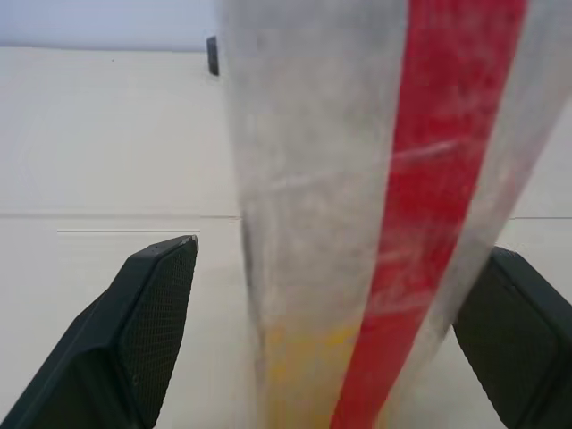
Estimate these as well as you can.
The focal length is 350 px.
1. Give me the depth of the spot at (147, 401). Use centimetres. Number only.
6.7
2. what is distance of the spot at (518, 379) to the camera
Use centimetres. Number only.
6.7
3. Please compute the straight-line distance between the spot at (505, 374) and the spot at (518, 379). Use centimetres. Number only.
0.3
